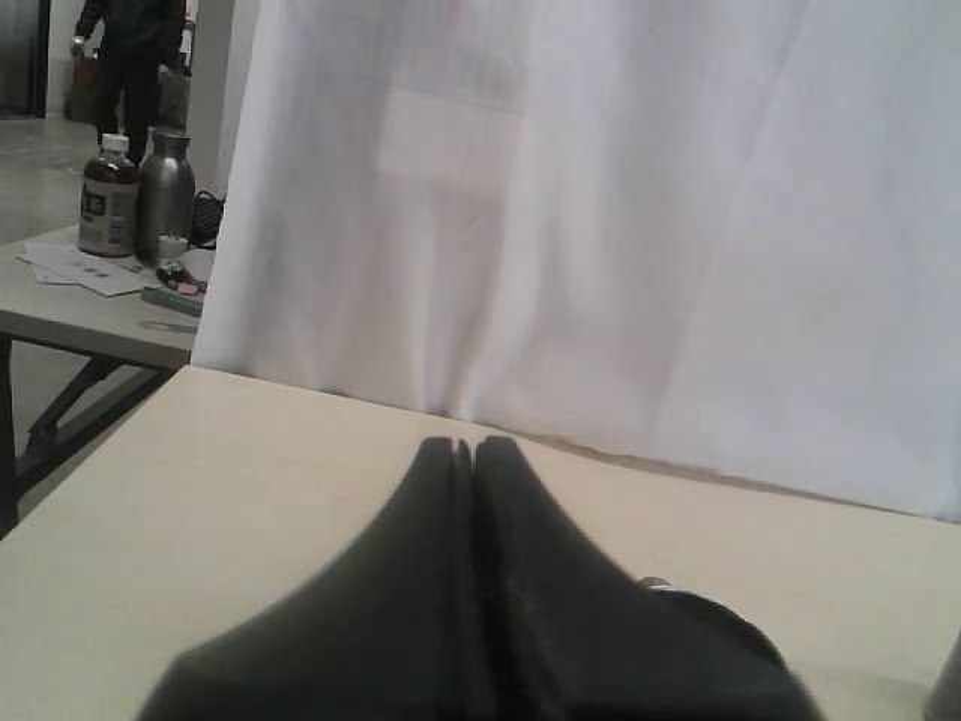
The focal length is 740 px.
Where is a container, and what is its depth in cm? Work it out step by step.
Location: (111, 179)
Edges: (105, 256), (114, 136)
Size in pixels = √((114 − 105)² + (256 − 136)²) = 120 px
Real size ≈ 15.7 cm
Distance from the camera = focal length × real size ÷ size in pixels = 740 × 15.7 ÷ 120 = 96.8 cm
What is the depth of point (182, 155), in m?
1.014
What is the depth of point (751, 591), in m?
0.555
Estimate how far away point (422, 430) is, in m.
0.687
